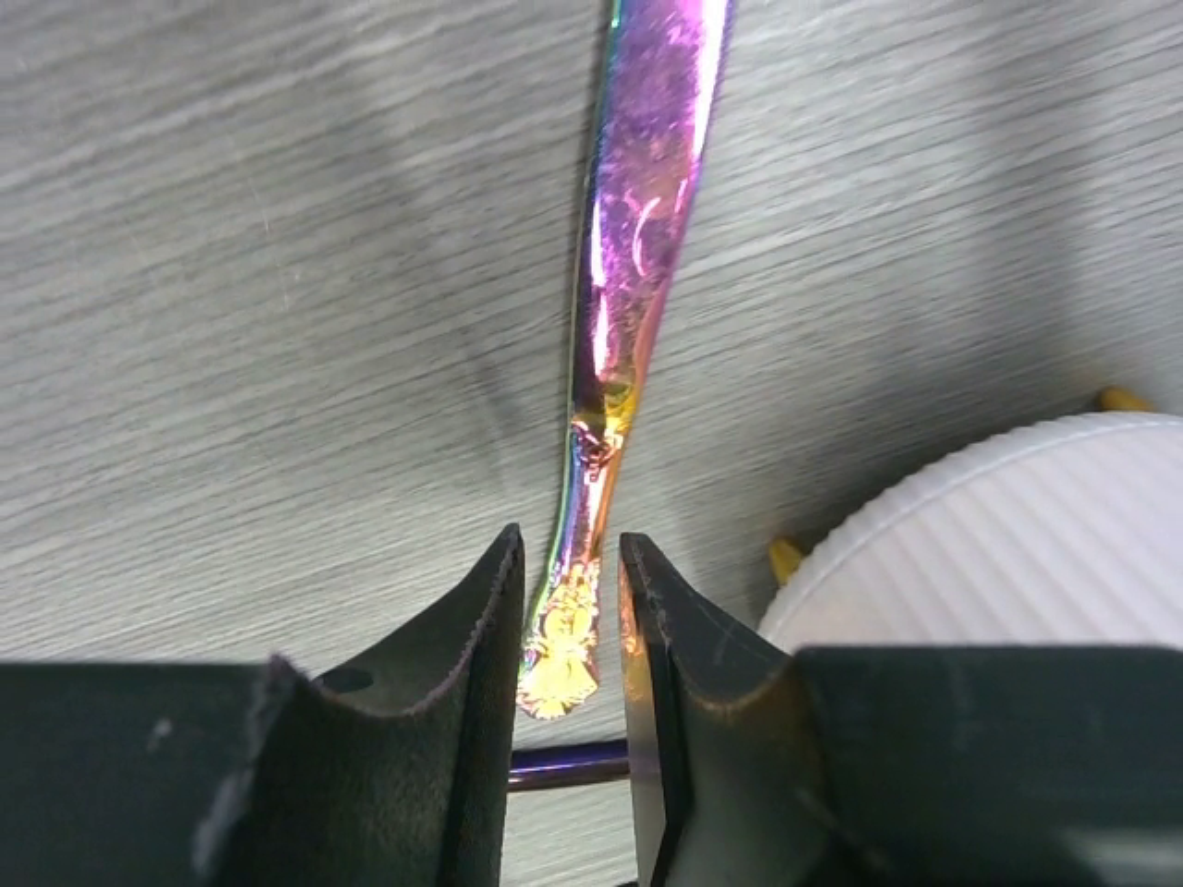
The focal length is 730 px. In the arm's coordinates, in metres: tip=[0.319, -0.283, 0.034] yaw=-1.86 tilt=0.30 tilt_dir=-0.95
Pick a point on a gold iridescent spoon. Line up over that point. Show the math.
Gold iridescent spoon: at (662, 69)
Spot straight below the gripper: (564, 488)
Gap right in the image ≈ 0.015 m
Gap up in the image ≈ 0.085 m
Image right, in the arm's axes = (cos(yaw), sin(yaw)) = (cos(-1.86), sin(-1.86)) = (-0.285, -0.958)
Image up, in the arm's axes = (-sin(yaw), cos(yaw)) = (0.958, -0.285)
Move = gap right × image right + gap up × image up = 0.015 × (-0.285, -0.958) + 0.085 × (0.958, -0.285) = (0.077, -0.039) m
Target = tip + move = (0.319, -0.283) + (0.077, -0.039) = (0.396, -0.322) m
Distance to move = √(0.077² + (-0.039)²) = 0.086 m
Already lined up (within 0.02 m)? 0.086 ≥ 0.02, so no
